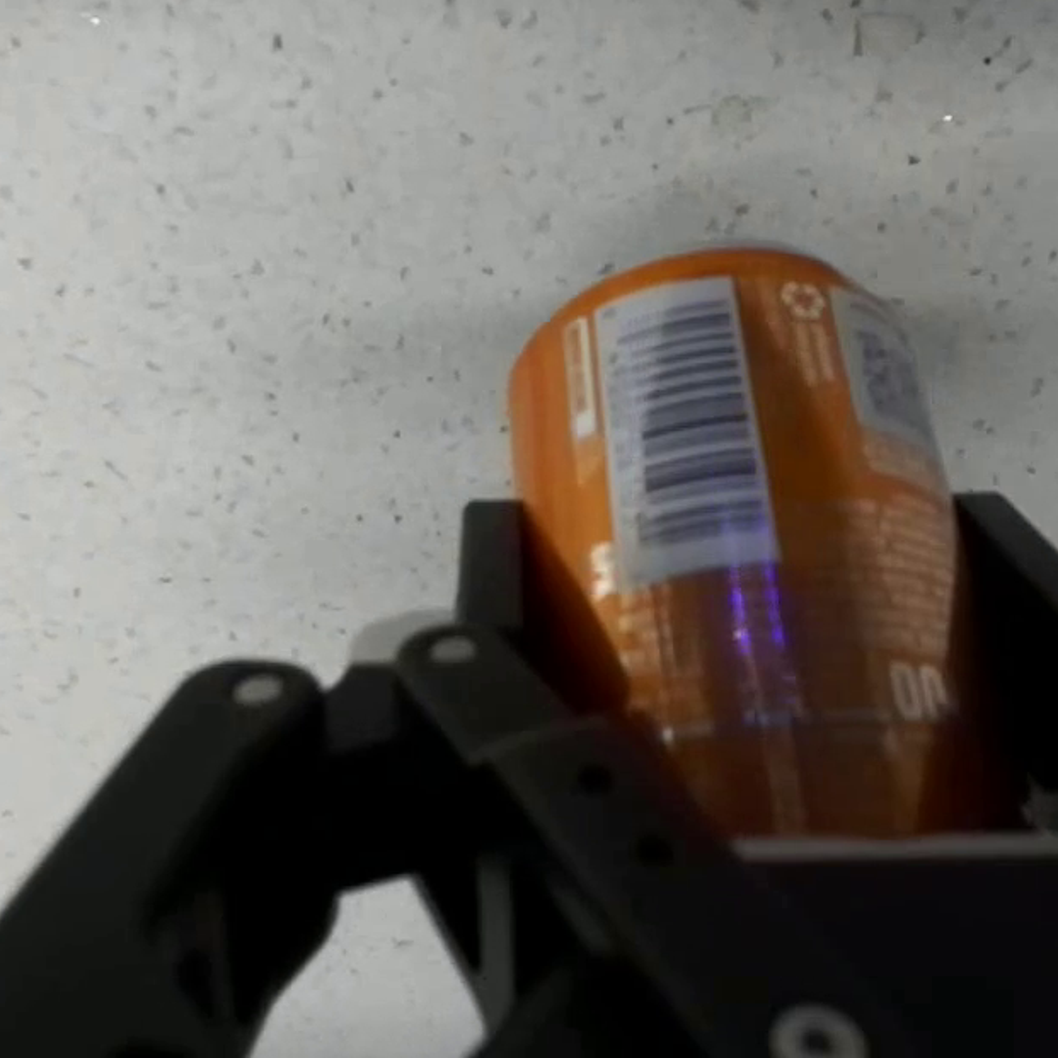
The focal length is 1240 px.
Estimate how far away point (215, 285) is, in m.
0.242
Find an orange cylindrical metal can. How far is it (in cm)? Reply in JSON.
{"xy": [735, 489], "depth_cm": 13.9}
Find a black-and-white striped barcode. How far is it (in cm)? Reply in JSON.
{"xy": [680, 430], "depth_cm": 14.5}
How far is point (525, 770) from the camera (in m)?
0.095
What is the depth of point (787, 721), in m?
0.125
